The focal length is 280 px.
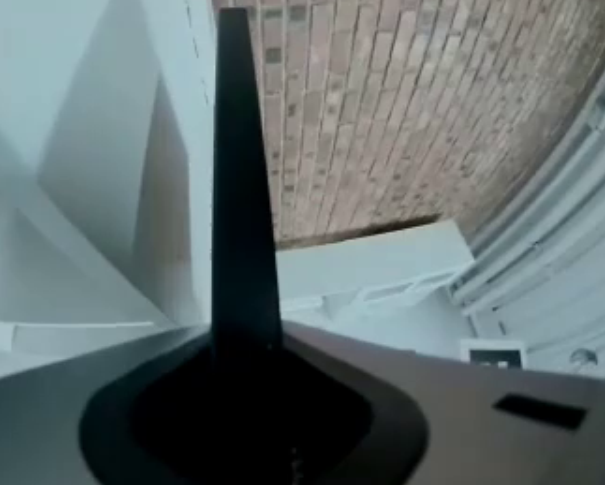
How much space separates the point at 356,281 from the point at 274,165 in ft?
2.233

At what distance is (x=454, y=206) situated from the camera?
156.8cm

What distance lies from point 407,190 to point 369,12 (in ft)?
2.782

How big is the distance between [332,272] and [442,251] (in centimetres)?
58.5

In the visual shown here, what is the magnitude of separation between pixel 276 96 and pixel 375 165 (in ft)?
1.709

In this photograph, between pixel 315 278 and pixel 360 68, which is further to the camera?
pixel 315 278

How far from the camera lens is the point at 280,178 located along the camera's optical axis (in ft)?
3.289

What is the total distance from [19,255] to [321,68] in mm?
790

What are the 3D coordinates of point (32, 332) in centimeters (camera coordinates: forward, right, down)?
(56.9, -71.3, 29.9)

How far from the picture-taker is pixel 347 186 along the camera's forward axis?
114.5cm

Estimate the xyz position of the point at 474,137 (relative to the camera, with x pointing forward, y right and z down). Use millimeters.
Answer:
(1067, 724, -390)

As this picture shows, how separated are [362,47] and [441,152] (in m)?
0.636

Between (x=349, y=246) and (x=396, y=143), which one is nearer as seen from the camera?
(x=396, y=143)

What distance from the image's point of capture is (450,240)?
147.3 centimetres

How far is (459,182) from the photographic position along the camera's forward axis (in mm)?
1348

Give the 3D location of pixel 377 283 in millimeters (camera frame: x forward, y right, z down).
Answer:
(1335, 341, 190)

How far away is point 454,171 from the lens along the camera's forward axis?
124.6 cm

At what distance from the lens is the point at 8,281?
317mm

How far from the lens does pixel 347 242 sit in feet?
4.643

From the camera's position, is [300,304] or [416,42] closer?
[416,42]

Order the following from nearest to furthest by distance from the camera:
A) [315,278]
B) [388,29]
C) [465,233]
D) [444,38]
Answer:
1. [388,29]
2. [444,38]
3. [315,278]
4. [465,233]

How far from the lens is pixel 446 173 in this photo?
4.081ft

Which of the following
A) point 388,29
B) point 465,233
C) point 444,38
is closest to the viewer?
point 388,29
